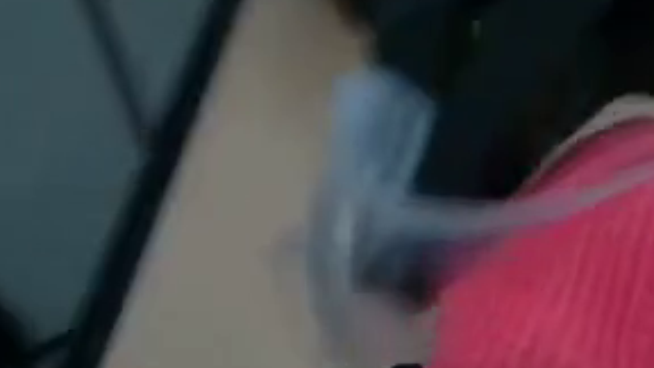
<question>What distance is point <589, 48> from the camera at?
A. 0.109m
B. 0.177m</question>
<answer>A</answer>
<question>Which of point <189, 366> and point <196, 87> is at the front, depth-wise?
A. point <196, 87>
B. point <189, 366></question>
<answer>B</answer>
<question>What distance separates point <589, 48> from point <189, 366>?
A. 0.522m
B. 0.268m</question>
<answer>B</answer>
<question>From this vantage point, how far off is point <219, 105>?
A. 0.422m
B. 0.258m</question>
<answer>A</answer>
